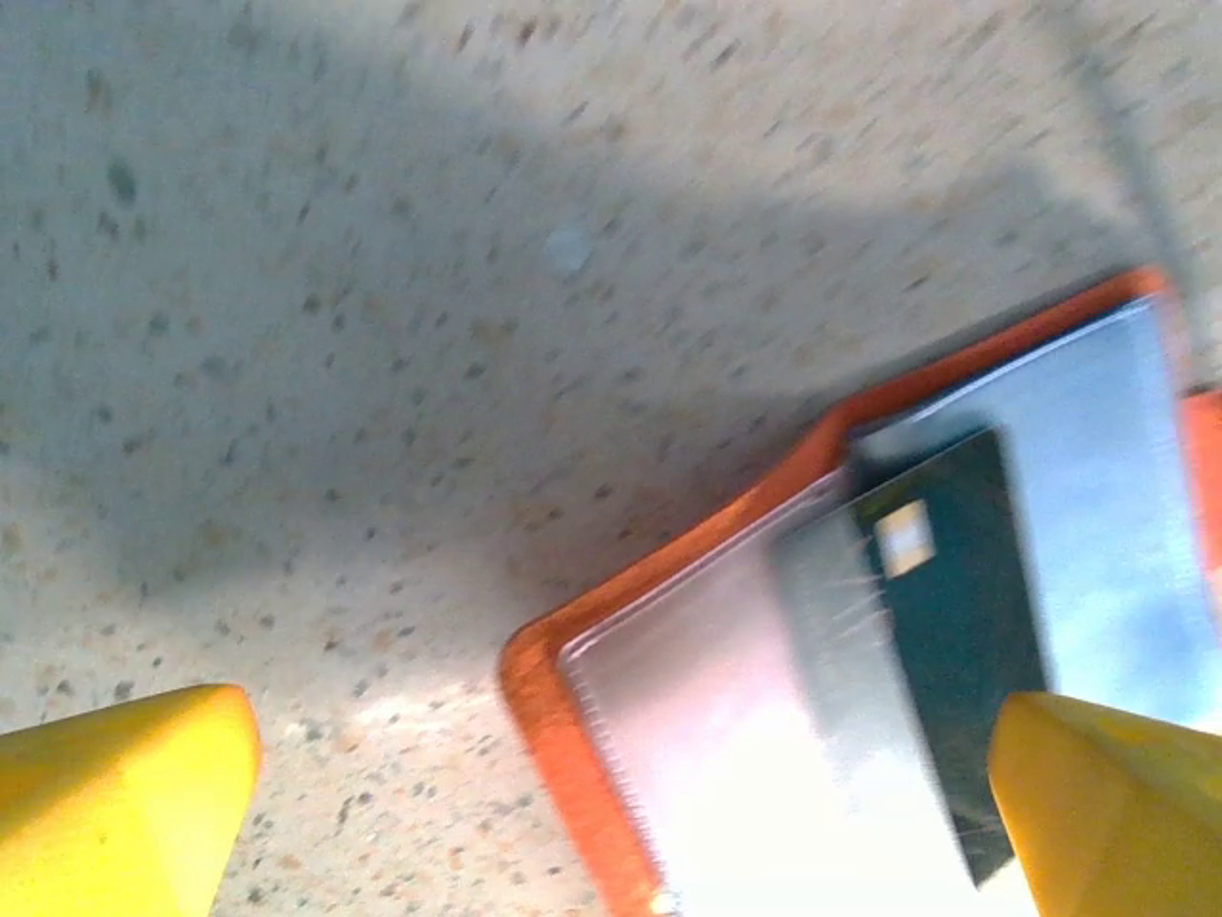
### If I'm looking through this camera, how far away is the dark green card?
13.0cm

